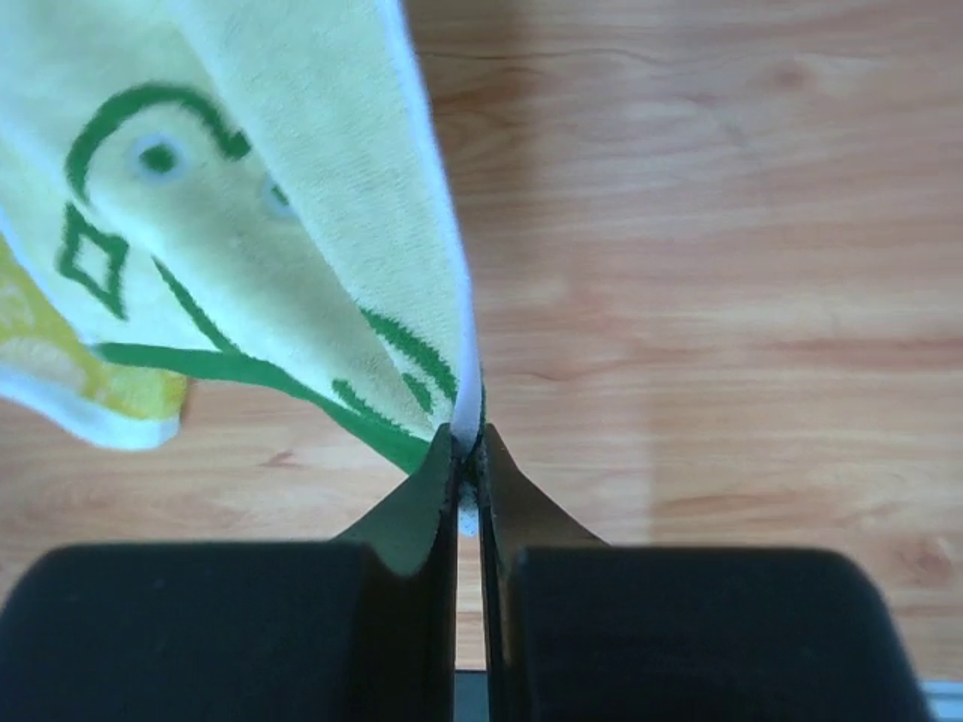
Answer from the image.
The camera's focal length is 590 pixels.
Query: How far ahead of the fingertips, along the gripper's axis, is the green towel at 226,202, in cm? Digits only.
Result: 11.5
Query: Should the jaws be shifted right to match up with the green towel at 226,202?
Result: No.
